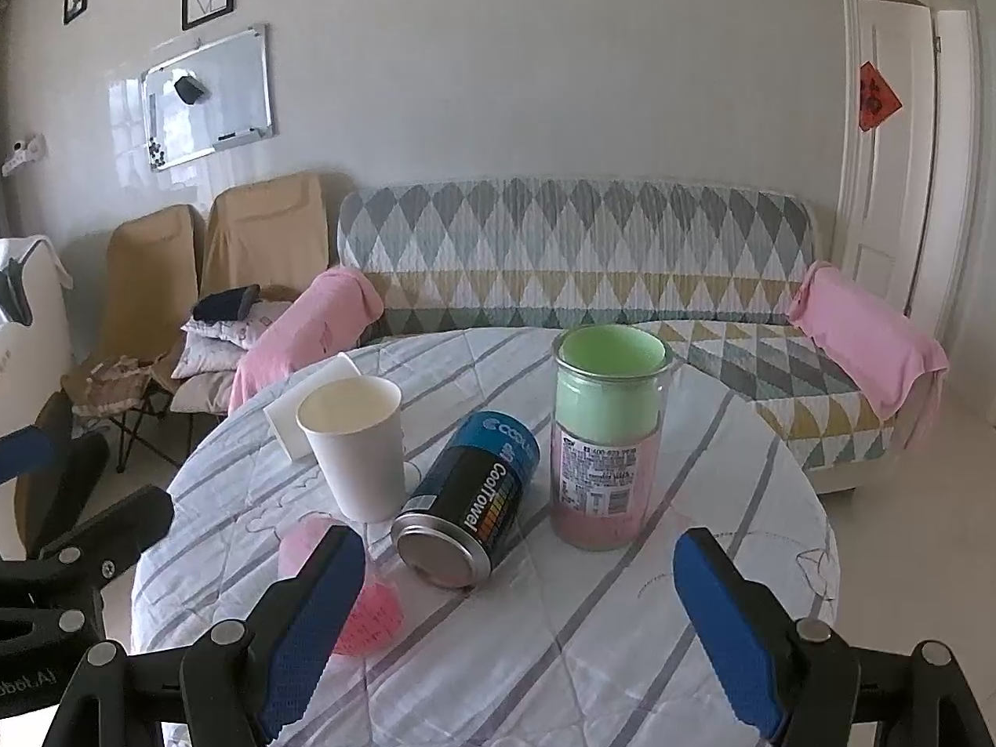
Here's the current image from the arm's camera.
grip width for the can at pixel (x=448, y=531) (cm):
5.8
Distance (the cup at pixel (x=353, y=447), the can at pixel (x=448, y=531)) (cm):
8.2
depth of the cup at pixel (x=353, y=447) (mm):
284
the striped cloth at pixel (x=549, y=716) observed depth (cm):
20.9
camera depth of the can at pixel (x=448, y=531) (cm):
25.5
